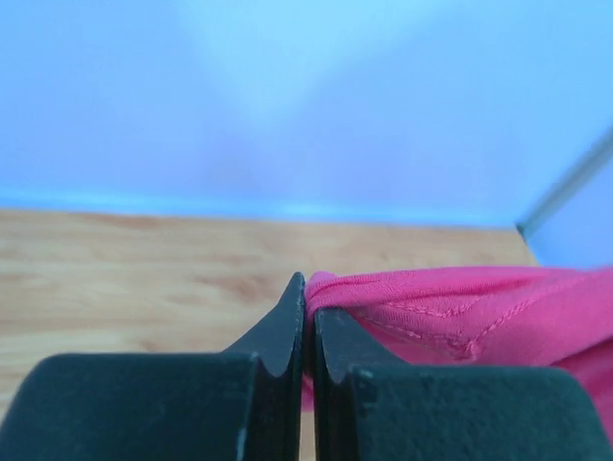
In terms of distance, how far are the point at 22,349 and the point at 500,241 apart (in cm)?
89.6

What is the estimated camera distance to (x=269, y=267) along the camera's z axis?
2.157 ft

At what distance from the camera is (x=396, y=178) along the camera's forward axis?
764 mm

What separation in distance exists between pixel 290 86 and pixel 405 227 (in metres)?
0.398

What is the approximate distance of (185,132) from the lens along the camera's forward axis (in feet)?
1.942

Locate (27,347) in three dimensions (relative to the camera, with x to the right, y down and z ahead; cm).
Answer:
(-34.7, 14.5, 48.0)

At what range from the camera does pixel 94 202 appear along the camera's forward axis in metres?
0.649

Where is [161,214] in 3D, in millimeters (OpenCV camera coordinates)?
(-251, -28, 672)

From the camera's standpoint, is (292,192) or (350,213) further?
(350,213)

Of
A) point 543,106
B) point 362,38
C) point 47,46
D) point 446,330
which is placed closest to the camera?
point 446,330

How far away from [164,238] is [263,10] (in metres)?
0.375

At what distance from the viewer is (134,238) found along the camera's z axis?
2.051 feet

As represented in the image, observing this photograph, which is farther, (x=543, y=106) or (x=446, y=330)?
(x=543, y=106)

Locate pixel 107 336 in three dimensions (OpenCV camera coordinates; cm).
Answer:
(-26.5, 14.1, 51.4)

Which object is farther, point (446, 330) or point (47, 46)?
point (47, 46)

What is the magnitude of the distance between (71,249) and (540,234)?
99.2 cm

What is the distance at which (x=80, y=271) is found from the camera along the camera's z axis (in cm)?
56.5

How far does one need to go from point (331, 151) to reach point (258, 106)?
158 mm

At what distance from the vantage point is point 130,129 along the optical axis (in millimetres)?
570

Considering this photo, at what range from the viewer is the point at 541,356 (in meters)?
0.142

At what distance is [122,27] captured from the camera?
0.466m

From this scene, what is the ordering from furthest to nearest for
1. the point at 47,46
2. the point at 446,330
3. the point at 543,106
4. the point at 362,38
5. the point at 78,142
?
the point at 543,106 → the point at 78,142 → the point at 362,38 → the point at 47,46 → the point at 446,330

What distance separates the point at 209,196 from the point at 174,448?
27.46 inches
